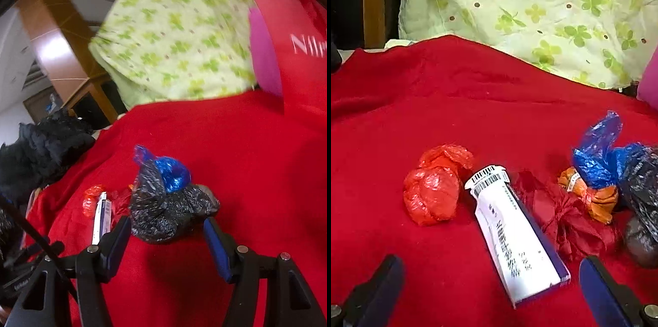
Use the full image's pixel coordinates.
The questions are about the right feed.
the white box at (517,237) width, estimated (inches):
1.8
